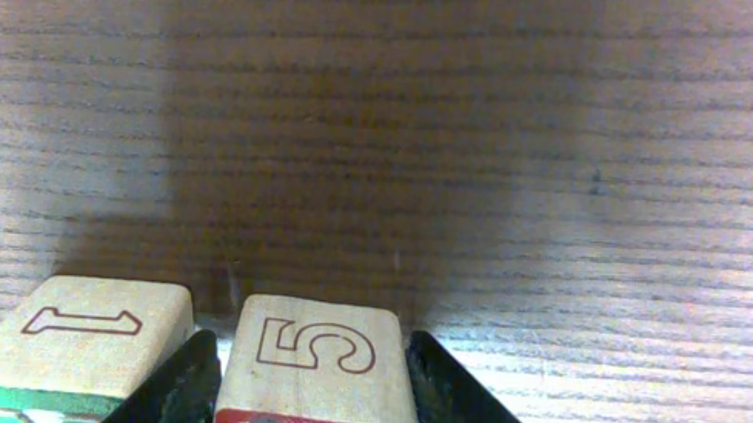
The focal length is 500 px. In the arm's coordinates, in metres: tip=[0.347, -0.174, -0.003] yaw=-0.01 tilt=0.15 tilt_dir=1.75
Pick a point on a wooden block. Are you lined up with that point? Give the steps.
Wooden block: at (314, 353)
Spot straight below the gripper: (301, 341)
Error right in the image ~ 0.002 m
Error up in the image ~ 0.009 m, ignoring height (the point only appears below the landing spot because of the viewpoint)
Image right, in the arm's axes = (cos(yaw), sin(yaw)) = (cos(-0.01), sin(-0.01)) = (1.000, -0.010)
Image up, in the arm's axes = (-sin(yaw), cos(yaw)) = (0.010, 1.000)
Move = error right * image right + error up * image up = 0.002 * (1.000, -0.010) + 0.009 * (0.010, 1.000) = (0.002, 0.009) m
Goal = tip + move = (0.347, -0.174) + (0.002, 0.009) = (0.349, -0.165) m
Length of the move = sqrt(0.002**2 + 0.009**2) = 0.009 m
Lined up (within 0.02 m)? 0.009 < 0.02, so yes
